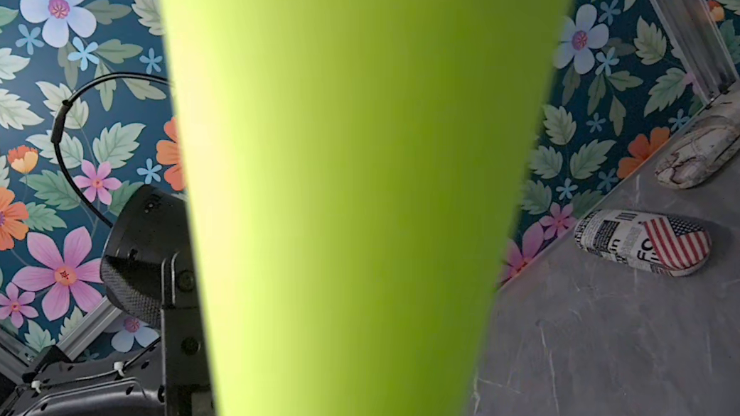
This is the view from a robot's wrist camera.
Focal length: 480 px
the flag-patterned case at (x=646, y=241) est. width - 0.067 meters
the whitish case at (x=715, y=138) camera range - 0.592 meters
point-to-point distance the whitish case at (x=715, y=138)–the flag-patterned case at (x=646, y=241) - 0.158 meters
